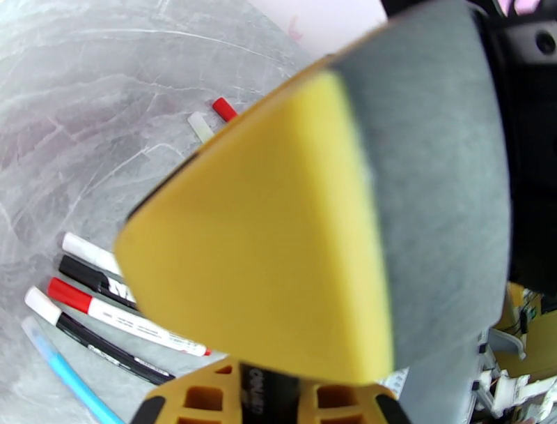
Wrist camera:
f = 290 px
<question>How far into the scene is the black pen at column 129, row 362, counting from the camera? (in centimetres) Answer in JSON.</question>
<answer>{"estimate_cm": 18.1}</answer>
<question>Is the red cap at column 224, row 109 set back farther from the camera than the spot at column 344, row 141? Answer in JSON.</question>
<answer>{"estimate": true}</answer>
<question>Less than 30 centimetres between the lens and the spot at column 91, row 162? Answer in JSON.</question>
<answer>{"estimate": true}</answer>
